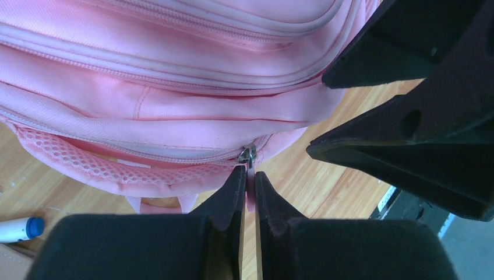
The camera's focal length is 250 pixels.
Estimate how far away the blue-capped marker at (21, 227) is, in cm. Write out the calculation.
Actual span ≈ 1.5 cm
Endpoints: (20, 219), (23, 240)
Span in the image = √((23 − 20)² + (240 − 219)²) = 21 px
Distance = focal length × actual span ÷ span in the image = 250 × 1.5 ÷ 21 = 17.9 cm
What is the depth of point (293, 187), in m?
0.261
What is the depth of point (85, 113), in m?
0.112
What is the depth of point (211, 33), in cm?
12.6
